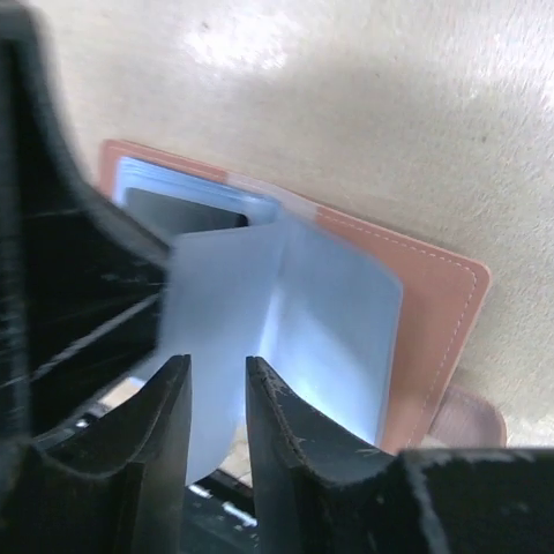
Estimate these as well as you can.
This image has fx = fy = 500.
Query: Swinging the camera right or left would put the card holder at <429, 313> closer to the centre of view. Which is it?
(A) left (B) right
Result: B
Query: To slide the card holder at <429, 313> to the horizontal centre of the photo, which way should it move, left or right?
(A) right (B) left
Result: B
